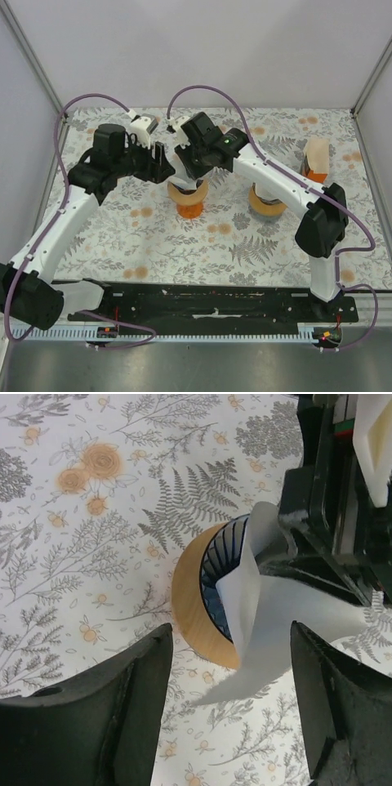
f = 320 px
Operator: I need to line up with the dripper @ 191,597. How far sideways?
A) left by 3 cm
B) right by 3 cm
Robot: A
Operator: Approach-axis distance from fingertips to the dripper @ 191,597, please.
A) 3 cm
B) 14 cm
C) 7 cm
Robot: C
